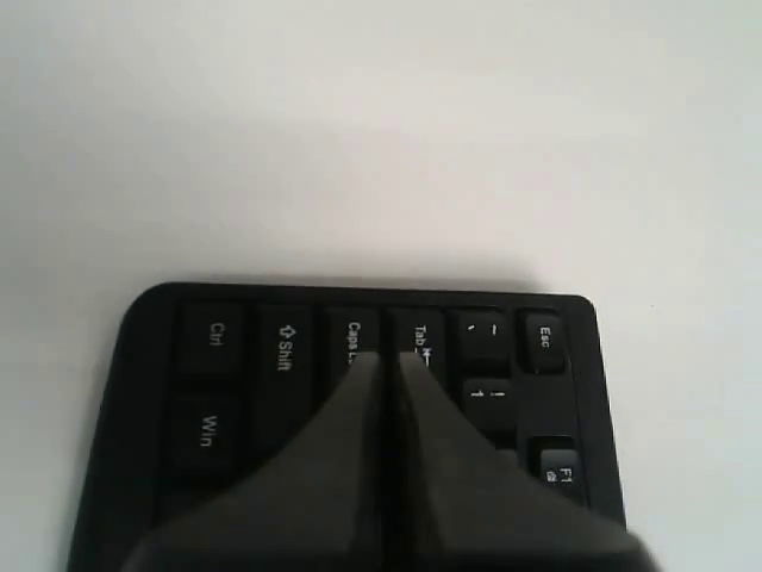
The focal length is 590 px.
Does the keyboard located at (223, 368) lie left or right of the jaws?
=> Left
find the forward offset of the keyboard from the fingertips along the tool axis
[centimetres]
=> 3.6 cm
